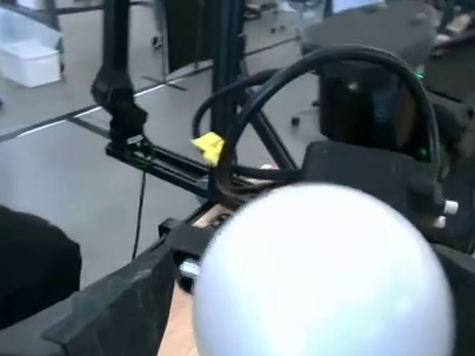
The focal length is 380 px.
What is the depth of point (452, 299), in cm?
9.0
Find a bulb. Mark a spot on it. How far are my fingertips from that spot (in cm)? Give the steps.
Where the fingertips would meet: at (295, 270), depth ~ 10.9 cm
Bulb: at (322, 297), depth ~ 8.6 cm
Ahead = object depth - fingertip depth = 8.6 - 10.9 = -2.3 cm
Right of the fingertips ~ 0.4 cm
Down from the fingertips ~ 0.2 cm
Distance = sqrt(ahead**2 + right**2 + down**2) = sqrt((-2.3)**2 + 0.4**2 + 0.2**2) = 2.3 cm
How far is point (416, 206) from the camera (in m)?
0.187
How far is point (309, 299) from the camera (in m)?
0.086
